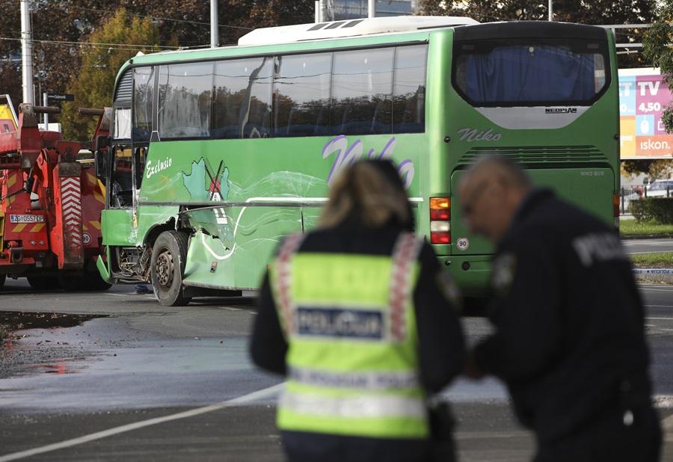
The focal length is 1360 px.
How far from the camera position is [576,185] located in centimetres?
1600

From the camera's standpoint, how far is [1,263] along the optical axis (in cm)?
2238

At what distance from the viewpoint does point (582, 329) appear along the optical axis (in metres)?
3.90

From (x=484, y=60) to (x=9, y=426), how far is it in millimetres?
8601

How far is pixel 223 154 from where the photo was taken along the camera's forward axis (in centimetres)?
1841

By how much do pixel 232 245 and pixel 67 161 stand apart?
5.62m

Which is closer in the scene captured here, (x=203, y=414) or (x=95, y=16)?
(x=203, y=414)

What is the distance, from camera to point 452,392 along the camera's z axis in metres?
10.3

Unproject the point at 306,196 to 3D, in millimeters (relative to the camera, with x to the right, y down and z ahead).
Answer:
(-370, -426, 17062)

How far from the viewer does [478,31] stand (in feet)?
52.2

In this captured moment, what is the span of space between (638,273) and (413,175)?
9121 millimetres

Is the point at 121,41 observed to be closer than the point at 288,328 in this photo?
No

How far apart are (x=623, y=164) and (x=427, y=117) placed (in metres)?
34.8

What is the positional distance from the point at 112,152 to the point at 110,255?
1581 millimetres

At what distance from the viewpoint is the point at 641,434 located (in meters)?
3.96

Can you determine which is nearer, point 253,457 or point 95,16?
point 253,457

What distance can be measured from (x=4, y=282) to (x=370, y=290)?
75.3 ft

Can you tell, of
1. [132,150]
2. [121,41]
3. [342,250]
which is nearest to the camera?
[342,250]

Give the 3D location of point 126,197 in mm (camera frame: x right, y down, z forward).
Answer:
(-3179, -503, 20562)

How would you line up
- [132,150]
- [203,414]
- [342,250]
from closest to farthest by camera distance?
1. [342,250]
2. [203,414]
3. [132,150]

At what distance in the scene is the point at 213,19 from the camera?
40062 mm

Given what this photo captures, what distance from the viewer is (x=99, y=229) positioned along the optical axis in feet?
74.2

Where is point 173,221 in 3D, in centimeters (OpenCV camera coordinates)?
(-233, -13, 1939)
